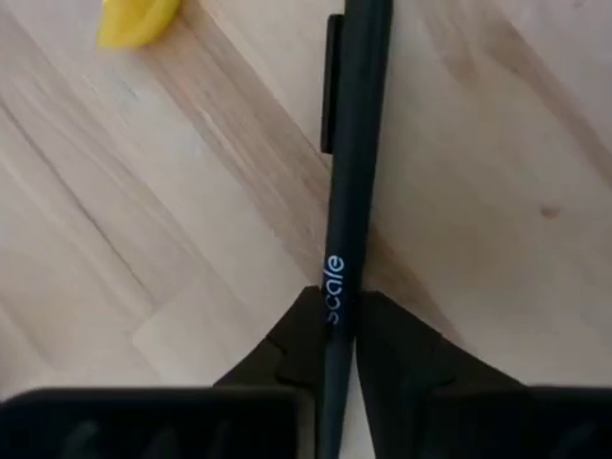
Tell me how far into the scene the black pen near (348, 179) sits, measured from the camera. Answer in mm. around 62 mm
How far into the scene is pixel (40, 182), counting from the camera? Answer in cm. around 7.4 cm
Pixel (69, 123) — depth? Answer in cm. around 6.9 cm
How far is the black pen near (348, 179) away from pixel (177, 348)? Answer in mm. around 49 mm
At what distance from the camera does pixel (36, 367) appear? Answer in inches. around 3.6 in
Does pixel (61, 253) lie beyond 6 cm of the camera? yep
